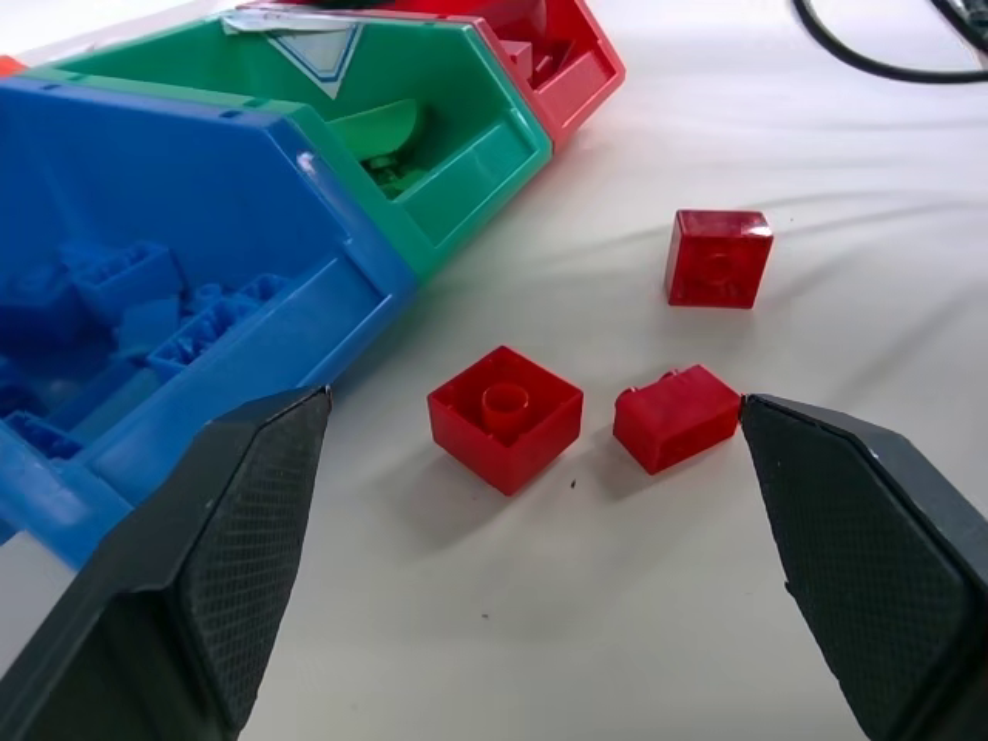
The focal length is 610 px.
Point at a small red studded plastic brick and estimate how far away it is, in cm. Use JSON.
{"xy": [505, 416], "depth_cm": 17.1}
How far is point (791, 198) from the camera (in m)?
0.291
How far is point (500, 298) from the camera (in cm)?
24.6
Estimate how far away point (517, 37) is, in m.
0.372
